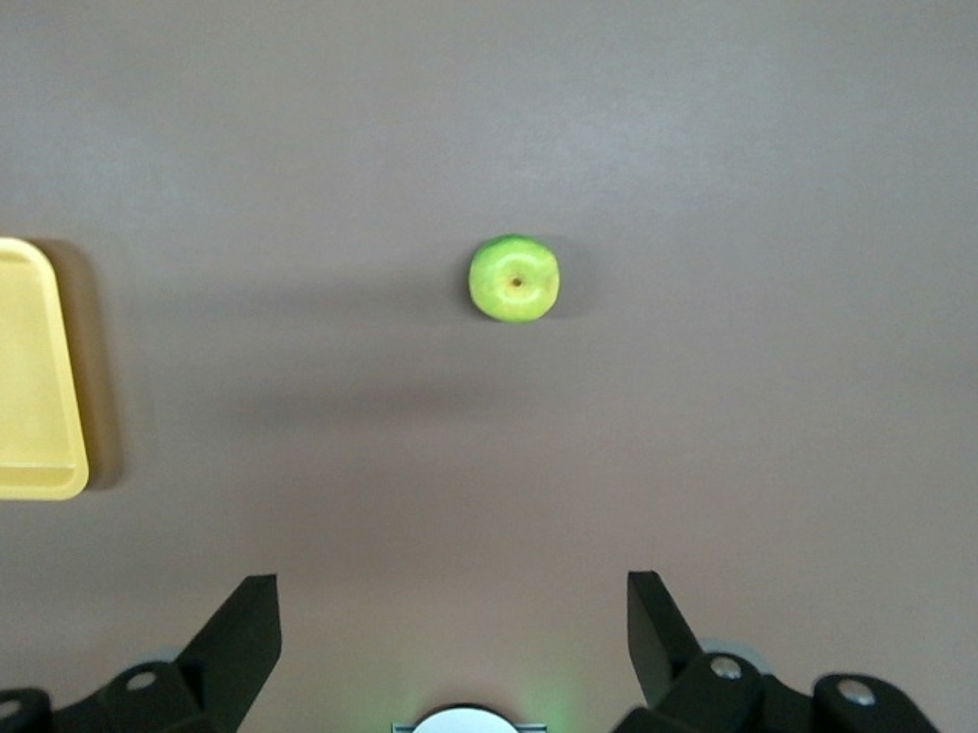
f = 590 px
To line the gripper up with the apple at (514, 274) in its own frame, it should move 3.2 centimeters to the right and 10.0 centimeters up.
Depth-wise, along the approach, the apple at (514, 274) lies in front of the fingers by 35.2 centimeters.
